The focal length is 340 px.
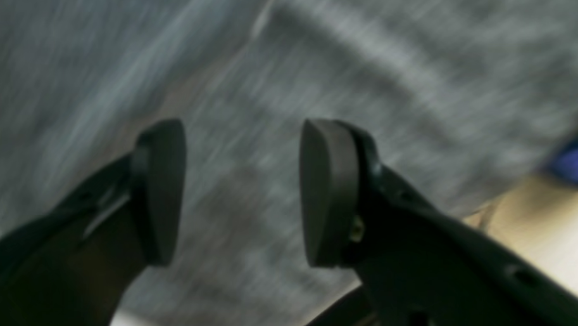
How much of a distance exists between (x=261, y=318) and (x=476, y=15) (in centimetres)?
17.1

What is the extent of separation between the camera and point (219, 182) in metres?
0.15

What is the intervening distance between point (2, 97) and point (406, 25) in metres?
0.17

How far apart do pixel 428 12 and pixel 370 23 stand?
0.92 inches

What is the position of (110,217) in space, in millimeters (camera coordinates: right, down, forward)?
(-41, 13, 76)

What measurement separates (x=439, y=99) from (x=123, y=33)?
13.5cm

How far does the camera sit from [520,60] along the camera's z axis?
155mm

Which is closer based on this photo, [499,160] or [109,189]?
[109,189]

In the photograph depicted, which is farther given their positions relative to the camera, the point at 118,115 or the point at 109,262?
the point at 118,115

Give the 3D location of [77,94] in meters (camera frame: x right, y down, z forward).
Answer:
(-0.089, -0.029, 0.136)

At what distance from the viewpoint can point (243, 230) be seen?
16.3cm

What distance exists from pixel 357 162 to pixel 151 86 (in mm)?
95

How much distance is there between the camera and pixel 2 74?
13.2cm

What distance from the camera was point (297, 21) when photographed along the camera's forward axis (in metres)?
0.14

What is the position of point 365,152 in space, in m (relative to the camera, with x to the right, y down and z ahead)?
(0.018, -0.003, 0.087)

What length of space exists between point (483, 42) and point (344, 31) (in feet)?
0.19

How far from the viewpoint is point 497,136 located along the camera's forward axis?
0.538 ft

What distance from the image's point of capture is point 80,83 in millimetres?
135

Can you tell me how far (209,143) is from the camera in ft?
0.49

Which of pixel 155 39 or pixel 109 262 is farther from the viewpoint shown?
pixel 155 39

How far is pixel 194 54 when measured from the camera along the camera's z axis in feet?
0.45
